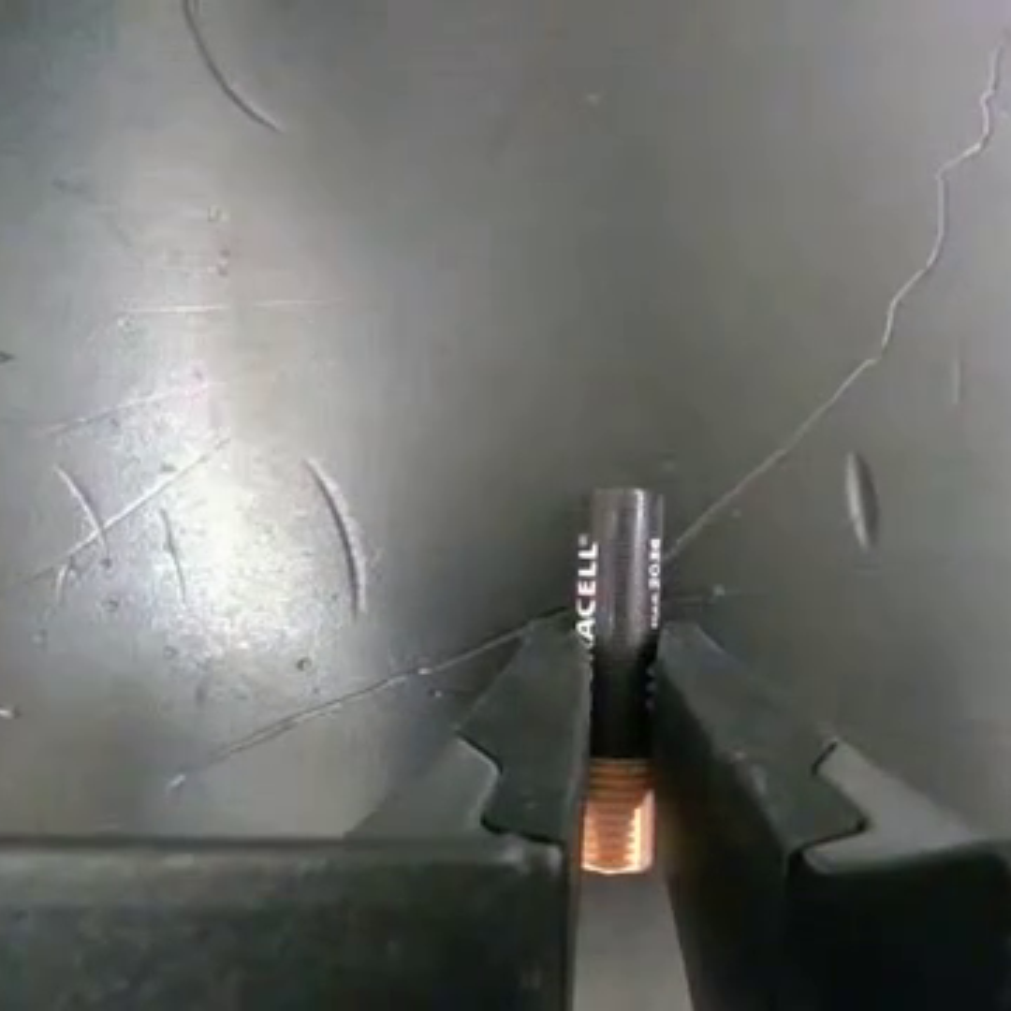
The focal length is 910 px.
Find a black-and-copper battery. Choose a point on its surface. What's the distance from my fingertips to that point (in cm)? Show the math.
Where the fingertips would meet: at (614, 675), depth ≈ 11.0 cm
Black-and-copper battery: at (619, 574), depth ≈ 10.0 cm
Forward = object depth − fingertip depth = 10.0 − 11.0 = -1.0 cm
Right of the fingertips ≈ 0.0 cm
Down from the fingertips ≈ -1.3 cm
Straight-line distance = √(forward² + right² + down²) = √((-1.0)² + 0.0² + (-1.3)²) = 1.6 cm
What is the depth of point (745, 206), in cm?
11.0
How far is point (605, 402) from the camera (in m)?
0.108
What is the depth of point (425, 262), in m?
0.108
